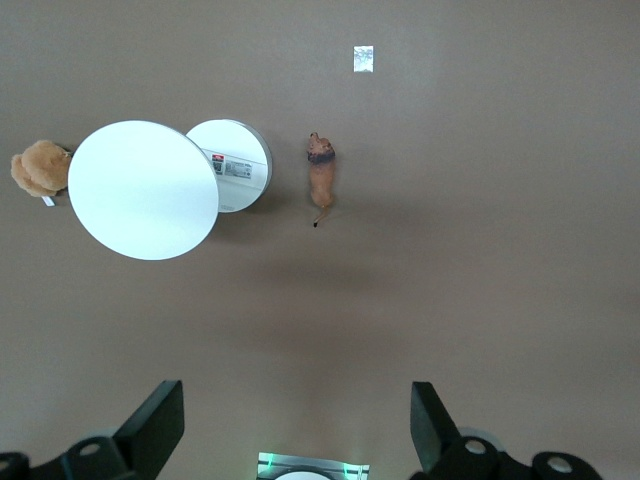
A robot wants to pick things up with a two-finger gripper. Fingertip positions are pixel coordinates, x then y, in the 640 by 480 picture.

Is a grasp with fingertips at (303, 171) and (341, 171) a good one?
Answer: Yes

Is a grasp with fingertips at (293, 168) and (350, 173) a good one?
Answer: Yes

